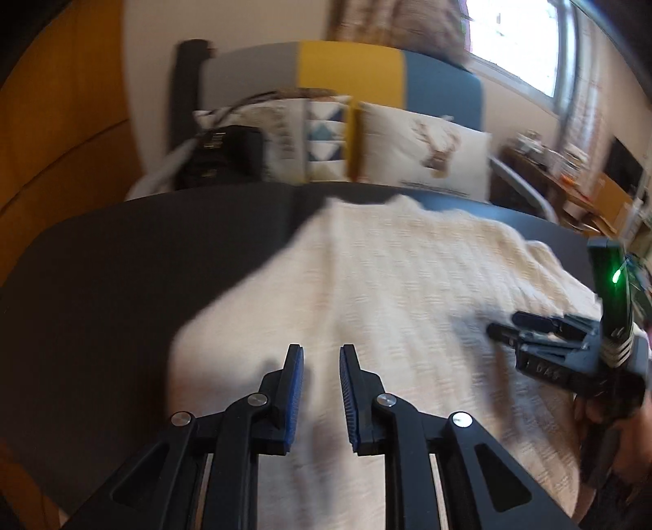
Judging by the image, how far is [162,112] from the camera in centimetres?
85.4

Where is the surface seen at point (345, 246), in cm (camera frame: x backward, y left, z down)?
(-27.1, -2.8, -4.3)

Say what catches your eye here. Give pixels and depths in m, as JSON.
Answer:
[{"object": "cream knitted sweater", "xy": [408, 277], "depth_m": 0.248}, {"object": "dark round table", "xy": [122, 265], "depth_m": 0.285}, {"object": "black handbag", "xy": [220, 159], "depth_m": 0.638}]

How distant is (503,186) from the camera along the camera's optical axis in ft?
3.626

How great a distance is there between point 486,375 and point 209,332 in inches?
9.38

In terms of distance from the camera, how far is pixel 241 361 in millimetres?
173

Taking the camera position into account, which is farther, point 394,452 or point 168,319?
point 168,319

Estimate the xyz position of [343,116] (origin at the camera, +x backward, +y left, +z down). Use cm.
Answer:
(-67.5, -7.5, -54.8)

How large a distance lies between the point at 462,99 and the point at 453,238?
873mm

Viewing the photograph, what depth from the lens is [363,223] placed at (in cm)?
30.3

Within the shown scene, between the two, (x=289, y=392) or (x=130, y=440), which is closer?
(x=289, y=392)

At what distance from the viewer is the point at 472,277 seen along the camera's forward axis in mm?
254

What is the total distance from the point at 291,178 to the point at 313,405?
29.13 inches

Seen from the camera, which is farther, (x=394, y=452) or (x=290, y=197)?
(x=290, y=197)

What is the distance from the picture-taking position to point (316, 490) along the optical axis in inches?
4.49

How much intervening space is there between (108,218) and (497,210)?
0.824 m

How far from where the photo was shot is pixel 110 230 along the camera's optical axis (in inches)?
13.70

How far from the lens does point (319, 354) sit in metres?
0.184
